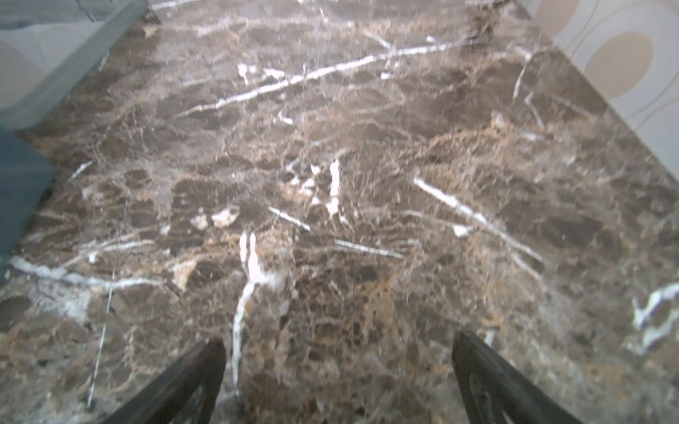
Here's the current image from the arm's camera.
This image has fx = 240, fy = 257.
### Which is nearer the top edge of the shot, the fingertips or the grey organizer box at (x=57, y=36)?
The grey organizer box at (x=57, y=36).

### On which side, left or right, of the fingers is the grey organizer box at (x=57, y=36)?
Left.

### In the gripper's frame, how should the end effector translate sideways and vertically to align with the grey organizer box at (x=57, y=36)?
Left: 0.265 meters, up: 0.123 meters.

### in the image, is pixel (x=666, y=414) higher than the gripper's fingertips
No.

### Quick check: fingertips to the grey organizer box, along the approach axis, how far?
0.213 meters.

